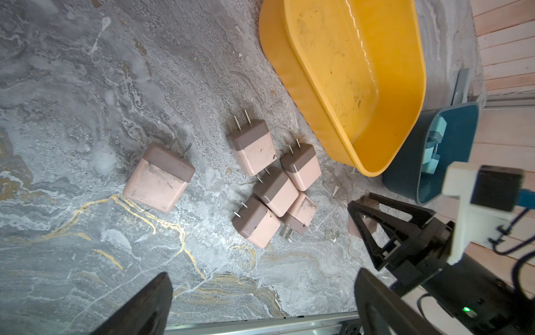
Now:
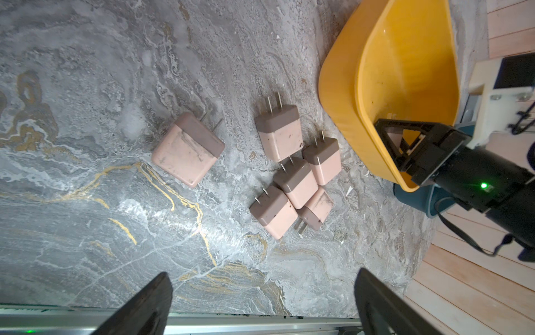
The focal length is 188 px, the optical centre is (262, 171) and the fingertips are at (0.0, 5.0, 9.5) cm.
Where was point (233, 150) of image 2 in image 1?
[208, 169]
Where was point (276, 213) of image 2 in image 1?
[257, 224]
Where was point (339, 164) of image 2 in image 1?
[319, 168]
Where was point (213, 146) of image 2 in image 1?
[182, 172]
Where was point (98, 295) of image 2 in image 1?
[91, 320]
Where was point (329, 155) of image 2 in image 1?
[306, 161]
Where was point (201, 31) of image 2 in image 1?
[161, 63]
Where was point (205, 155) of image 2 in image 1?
[175, 182]
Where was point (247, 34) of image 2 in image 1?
[207, 58]
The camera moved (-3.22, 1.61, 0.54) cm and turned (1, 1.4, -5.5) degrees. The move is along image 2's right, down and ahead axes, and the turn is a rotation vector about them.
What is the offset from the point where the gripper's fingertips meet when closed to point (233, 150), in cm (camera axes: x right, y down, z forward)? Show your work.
Match in image 1: (208, 169)
Lens distortion: small
Corrected for the turn = (208, 169) rotated by (-1, -1.4, 5.5) degrees = (203, 167)
Disparity in x = 203 − 233 = -30 px
Pixels from centre = 203 − 262 = -59 px
Depth = (focal length × move right − pixels from centre × move ahead) ÷ disparity = (188 × (-3.22) − (-59) × 0.54) ÷ (-30) = (-605.36 − (-31.86)) ÷ (-30) = -573.5 ÷ (-30) = 19.1 cm
Right of the camera = (x − centre x) × depth ÷ focal length = (233 − 262) × 19.1 ÷ 188 = -2.9 cm
Down from the camera = (y − centre y) × depth ÷ focal length = (150 − 171) × 19.1 ÷ 188 = -2.1 cm
Offset = (right, down, depth) − fingertips = (-2.9, -2.1, 19.1) − (0.0, 5.0, 9.5) = (-2.9, -7.1, 9.6) cm
Between the fingers? no
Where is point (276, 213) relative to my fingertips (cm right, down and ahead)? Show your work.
Match in image 1: (257, 224)
Lens distortion: small
Corrected for the turn = (257, 224) rotated by (-1, -1.4, 5.5) degrees = (247, 227)
Disparity in x = 247 − 276 = -29 px
Pixels from centre = 247 − 262 = -15 px
Depth = (focal length × move right − pixels from centre × move ahead) ÷ disparity = (188 × (-3.22) − (-15) × 0.54) ÷ (-29) = (-605.36 − (-8.1)) ÷ (-29) = -597.26 ÷ (-29) = 20.6 cm
Right of the camera ≈ 1.6 cm
Down from the camera ≈ 4.3 cm
Offset = (right, down, depth) − fingertips = (1.6, 4.3, 20.6) − (0.0, 5.0, 9.5) = (1.6, -0.7, 11.1) cm
Between the fingers? no
